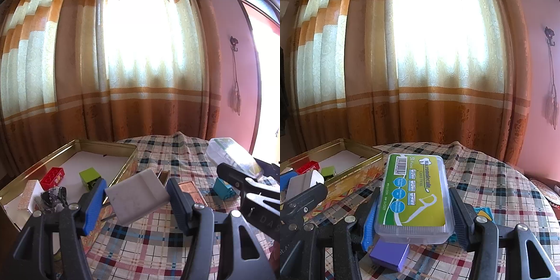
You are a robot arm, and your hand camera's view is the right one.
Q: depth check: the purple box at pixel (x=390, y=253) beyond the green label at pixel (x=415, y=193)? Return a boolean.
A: true
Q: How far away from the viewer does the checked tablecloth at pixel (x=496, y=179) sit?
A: 28.2 centimetres
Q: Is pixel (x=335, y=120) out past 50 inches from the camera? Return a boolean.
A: false
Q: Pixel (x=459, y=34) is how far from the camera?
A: 53.1 centimetres
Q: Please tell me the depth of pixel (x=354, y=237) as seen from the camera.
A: 5.8 centimetres
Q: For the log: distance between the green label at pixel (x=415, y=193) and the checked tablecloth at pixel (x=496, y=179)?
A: 25.6 centimetres
